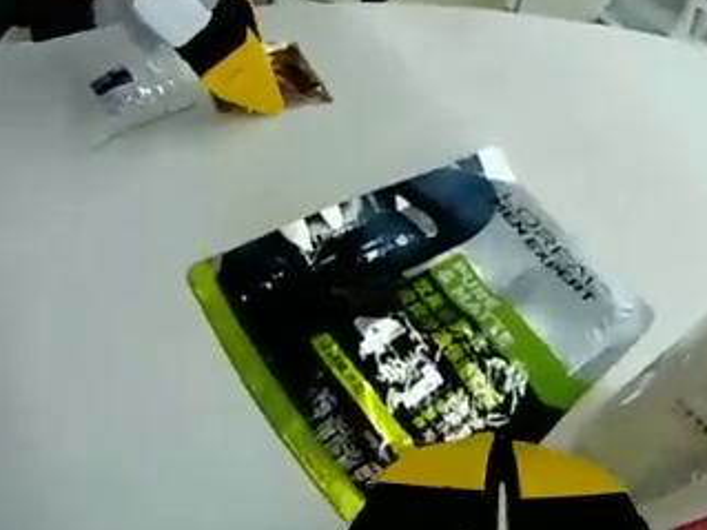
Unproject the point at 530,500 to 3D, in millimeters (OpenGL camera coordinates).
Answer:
(29, -44, -74)

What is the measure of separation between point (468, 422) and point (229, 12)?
182 millimetres

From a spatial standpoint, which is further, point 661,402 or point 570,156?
point 570,156

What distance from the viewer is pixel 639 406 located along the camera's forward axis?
114 mm

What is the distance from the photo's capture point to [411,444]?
134mm

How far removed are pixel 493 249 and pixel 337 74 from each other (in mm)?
143

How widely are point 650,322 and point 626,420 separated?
8.5cm

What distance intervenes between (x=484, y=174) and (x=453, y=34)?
182 mm

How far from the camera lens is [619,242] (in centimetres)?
21.4

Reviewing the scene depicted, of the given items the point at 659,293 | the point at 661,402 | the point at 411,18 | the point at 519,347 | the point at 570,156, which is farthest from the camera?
the point at 411,18

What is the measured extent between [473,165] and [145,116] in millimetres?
166

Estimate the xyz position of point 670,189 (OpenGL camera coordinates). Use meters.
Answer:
(0.212, 0.050, -0.261)

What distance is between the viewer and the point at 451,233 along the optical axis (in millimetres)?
189

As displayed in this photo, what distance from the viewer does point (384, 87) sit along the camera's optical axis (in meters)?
0.259

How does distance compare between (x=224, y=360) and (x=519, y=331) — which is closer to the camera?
(x=224, y=360)

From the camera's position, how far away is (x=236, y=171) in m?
0.194

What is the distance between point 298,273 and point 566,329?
0.104 metres

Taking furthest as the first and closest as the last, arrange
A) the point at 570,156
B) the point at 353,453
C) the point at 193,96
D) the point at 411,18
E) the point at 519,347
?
1. the point at 411,18
2. the point at 570,156
3. the point at 193,96
4. the point at 519,347
5. the point at 353,453

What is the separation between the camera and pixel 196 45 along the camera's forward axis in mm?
169

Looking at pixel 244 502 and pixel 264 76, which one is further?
pixel 264 76

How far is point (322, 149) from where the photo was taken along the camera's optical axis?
212 mm

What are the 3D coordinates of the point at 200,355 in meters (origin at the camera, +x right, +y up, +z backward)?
(-0.050, -0.028, -0.142)

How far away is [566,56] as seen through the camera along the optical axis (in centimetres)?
37.3
